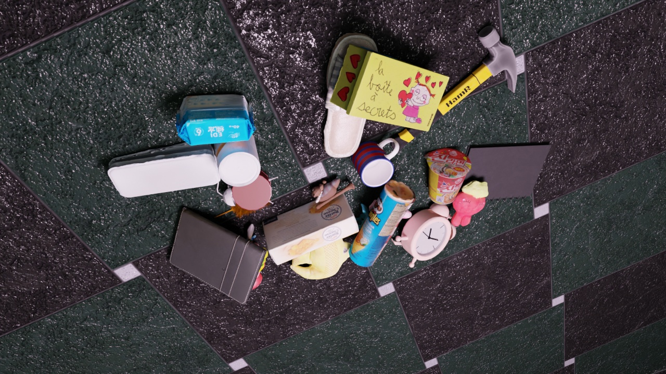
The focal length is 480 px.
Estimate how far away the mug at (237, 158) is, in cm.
94.4
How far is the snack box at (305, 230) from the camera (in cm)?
110.7
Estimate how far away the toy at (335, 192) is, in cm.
109.8
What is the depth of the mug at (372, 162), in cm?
105.6
